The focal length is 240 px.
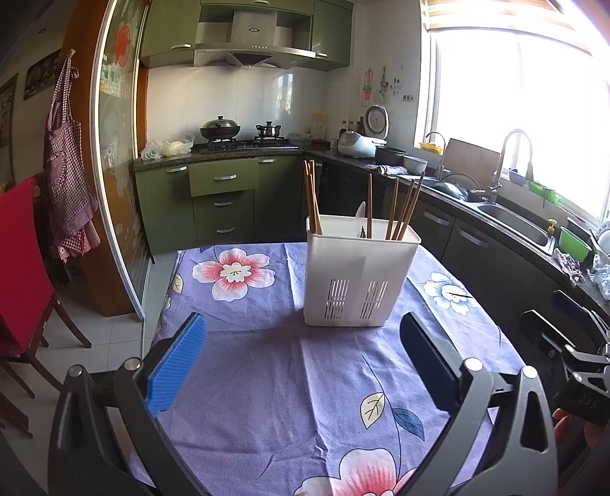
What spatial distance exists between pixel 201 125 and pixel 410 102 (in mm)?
1713

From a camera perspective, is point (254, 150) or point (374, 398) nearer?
point (374, 398)

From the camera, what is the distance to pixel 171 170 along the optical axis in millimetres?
1323

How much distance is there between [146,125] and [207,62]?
2.438ft

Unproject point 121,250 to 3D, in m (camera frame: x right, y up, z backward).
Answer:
(-0.957, -0.001, -0.963)

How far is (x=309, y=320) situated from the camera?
13.31 inches

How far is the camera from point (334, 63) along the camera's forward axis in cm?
158.0

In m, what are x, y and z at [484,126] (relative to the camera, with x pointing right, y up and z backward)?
(1.117, 0.759, -0.959)

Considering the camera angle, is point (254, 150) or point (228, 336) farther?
point (254, 150)

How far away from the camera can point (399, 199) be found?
978mm

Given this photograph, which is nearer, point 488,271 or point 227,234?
point 488,271

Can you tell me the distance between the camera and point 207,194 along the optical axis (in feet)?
4.690

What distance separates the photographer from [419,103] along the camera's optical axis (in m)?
1.246

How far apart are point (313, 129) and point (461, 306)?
2.195 metres

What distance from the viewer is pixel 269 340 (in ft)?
1.032

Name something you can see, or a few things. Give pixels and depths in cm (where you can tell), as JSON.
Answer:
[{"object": "red chair", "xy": [19, 275]}, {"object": "white spoon", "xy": [360, 212], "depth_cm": 30.3}, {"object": "floral purple tablecloth", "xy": [267, 382], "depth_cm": 25.7}, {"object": "white slotted utensil holder", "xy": [358, 275], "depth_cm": 28.9}, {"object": "sink", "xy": [511, 225]}]

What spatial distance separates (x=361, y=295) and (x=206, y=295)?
0.262 metres

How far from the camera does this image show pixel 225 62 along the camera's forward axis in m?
1.456
